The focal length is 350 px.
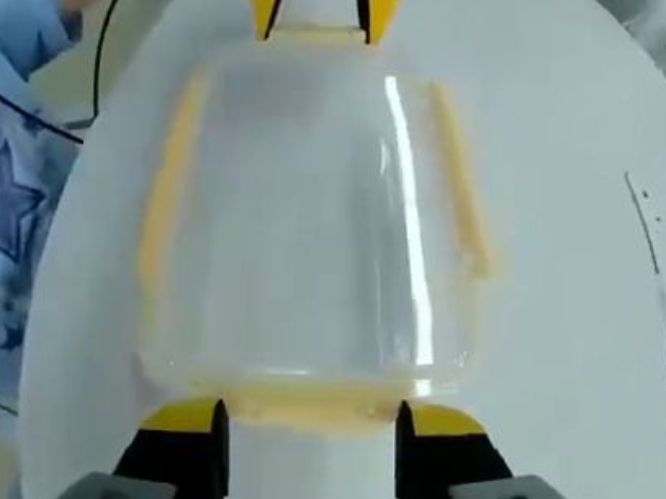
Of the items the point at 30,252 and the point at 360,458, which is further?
the point at 30,252

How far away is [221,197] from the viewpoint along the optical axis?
227 millimetres

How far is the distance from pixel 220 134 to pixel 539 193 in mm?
272

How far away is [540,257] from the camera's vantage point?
23.5 cm

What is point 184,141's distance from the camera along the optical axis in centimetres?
24.5

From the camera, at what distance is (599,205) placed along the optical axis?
26.9 cm

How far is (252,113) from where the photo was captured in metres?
0.26

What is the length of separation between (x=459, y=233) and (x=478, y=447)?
181 millimetres

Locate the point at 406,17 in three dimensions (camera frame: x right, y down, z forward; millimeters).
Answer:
(98, -295, 360)

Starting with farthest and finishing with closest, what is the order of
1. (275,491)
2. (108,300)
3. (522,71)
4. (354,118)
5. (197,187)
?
(522,71) > (354,118) > (197,187) > (108,300) > (275,491)

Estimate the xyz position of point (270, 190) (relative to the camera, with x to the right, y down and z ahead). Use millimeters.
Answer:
(-42, -41, 233)

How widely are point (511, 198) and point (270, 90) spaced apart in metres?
0.22

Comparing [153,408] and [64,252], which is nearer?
[153,408]

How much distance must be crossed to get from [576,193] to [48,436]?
47.5cm

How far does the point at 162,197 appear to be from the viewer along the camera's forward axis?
22.3 centimetres

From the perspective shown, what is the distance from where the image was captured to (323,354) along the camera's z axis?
0.19 m

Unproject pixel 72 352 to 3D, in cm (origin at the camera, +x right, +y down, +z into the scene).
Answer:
(-16.9, 6.8, 17.1)

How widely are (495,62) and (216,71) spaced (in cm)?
31.6

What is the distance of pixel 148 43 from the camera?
30.4 centimetres

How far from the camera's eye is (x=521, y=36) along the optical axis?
0.39m

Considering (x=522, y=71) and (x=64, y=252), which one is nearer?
(x=64, y=252)

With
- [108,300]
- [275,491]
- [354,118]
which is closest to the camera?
[275,491]

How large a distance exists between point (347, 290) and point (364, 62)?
0.754 feet
